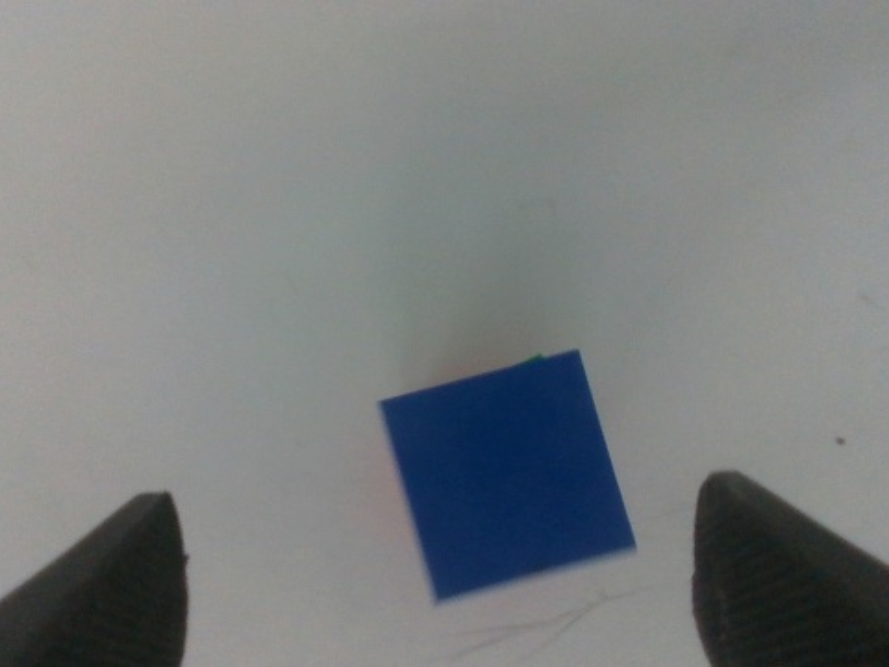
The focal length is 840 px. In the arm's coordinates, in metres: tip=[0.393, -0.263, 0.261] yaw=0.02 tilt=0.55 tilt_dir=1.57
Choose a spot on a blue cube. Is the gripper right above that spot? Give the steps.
Blue cube: pixel (504, 471)
Spot straight below the gripper: (444, 511)
Error right in the picture: about 0.016 m
Error up in the picture: about 0.010 m
Picture right, in the arm's axes = (cos(yaw), sin(yaw)) = (cos(0.02), sin(0.02)) = (1.000, 0.020)
Picture up, in the arm's axes = (-sin(yaw), cos(yaw)) = (-0.020, 1.000)
Move = error right * picture right + error up * picture up = 0.016 * (1.000, 0.020) + 0.010 * (-0.020, 1.000) = (0.016, 0.010) m
New position = tip + move = (0.393, -0.263) + (0.016, 0.010) = (0.409, -0.253) m
Length of the move = sqrt(0.016^2 + 0.010^2) = 0.019 m
Lined up (within 0.02 m)? 0.019 < 0.02, so yes
